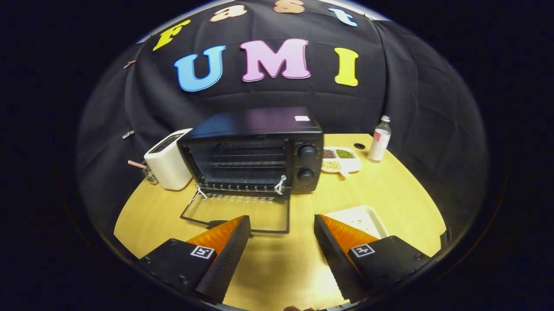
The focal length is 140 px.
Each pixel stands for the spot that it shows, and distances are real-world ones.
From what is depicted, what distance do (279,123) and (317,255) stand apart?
33.3 centimetres

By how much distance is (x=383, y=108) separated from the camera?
0.751 m

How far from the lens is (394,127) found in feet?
2.403

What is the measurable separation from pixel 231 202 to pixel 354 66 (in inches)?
38.96

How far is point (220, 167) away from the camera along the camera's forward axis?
427mm

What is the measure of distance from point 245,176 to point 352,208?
0.307 metres

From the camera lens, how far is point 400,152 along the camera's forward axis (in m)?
0.740

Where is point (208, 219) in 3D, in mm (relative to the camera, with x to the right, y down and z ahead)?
(-187, 172, 300)

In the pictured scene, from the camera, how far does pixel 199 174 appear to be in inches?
13.73

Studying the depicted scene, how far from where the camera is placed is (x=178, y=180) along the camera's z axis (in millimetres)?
372

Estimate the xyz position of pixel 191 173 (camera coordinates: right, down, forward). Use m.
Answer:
(-0.251, 0.039, 0.337)

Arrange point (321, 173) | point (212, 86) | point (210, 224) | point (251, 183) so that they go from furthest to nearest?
1. point (212, 86)
2. point (321, 173)
3. point (251, 183)
4. point (210, 224)

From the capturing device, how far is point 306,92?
2.239 ft

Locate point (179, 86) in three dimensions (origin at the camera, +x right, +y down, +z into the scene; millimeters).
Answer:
(-590, -502, 547)

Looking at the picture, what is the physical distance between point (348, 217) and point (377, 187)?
0.158 metres

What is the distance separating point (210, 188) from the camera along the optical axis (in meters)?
0.350

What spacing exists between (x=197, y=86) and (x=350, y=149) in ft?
2.797

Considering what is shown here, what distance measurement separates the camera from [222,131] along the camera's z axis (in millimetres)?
288

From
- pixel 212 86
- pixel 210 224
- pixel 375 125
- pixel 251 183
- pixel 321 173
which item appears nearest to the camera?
pixel 210 224

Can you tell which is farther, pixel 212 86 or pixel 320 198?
pixel 212 86

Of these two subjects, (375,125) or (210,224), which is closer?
(210,224)

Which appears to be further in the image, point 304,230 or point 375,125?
point 375,125

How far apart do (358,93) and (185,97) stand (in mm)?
1043
